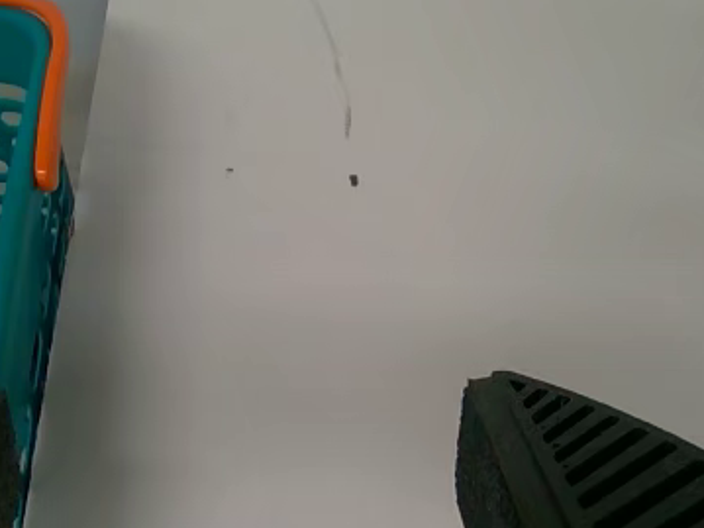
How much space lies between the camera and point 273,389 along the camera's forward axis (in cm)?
30.6

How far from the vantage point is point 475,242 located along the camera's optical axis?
0.35m

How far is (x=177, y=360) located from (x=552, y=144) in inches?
8.10

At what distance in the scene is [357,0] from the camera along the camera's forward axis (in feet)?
1.39

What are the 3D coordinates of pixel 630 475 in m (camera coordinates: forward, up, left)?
(0.094, -0.026, -0.034)

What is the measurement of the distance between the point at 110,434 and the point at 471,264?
170 mm

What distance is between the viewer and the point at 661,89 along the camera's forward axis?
40.4 cm

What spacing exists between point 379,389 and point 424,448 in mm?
30

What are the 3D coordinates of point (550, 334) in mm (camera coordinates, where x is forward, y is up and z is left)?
(327, -30, -82)

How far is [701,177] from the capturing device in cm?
37.6

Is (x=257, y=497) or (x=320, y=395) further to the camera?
(x=320, y=395)

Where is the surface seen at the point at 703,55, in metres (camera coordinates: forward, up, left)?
(0.418, 0.106, -0.180)

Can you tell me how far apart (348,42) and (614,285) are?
0.18m

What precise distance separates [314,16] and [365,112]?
0.233ft

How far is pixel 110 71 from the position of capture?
39.0 cm

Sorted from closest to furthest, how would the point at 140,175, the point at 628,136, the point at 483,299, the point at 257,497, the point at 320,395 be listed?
the point at 257,497 → the point at 320,395 → the point at 483,299 → the point at 140,175 → the point at 628,136

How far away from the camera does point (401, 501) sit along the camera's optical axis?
0.938ft

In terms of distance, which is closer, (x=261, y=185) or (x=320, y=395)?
(x=320, y=395)

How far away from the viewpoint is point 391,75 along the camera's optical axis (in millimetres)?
398

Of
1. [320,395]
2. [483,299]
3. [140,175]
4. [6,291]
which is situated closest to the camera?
[6,291]

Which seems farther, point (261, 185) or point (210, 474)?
point (261, 185)

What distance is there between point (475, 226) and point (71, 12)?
0.36 metres

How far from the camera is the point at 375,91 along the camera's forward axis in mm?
392
